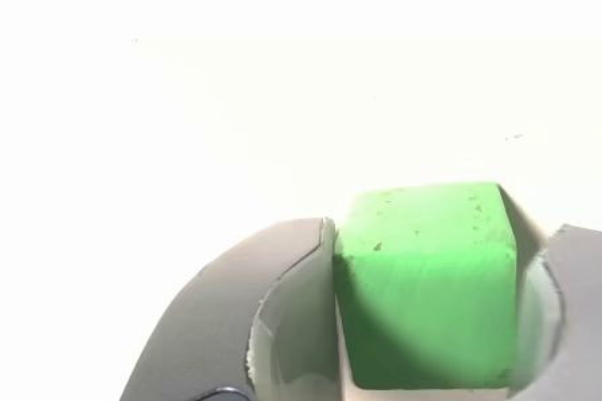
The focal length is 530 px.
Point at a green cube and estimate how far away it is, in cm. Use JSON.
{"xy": [424, 255], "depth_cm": 10.6}
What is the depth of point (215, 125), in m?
0.149
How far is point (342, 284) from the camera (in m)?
0.111
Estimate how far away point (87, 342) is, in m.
0.200
